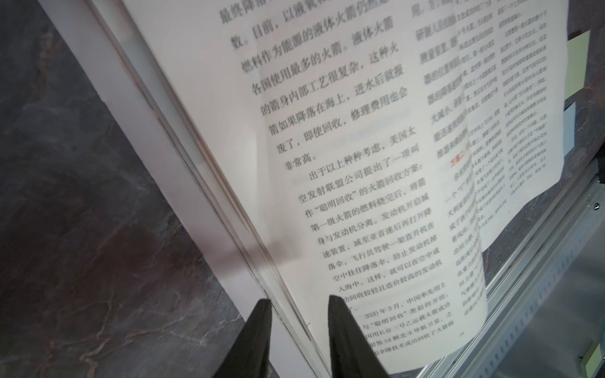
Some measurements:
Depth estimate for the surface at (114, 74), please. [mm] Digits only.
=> 90
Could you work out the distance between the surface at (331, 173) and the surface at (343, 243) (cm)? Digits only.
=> 3.9
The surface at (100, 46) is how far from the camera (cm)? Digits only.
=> 8.6
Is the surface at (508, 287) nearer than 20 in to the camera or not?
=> yes
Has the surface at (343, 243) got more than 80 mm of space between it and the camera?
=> yes
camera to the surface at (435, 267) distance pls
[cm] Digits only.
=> 12.4
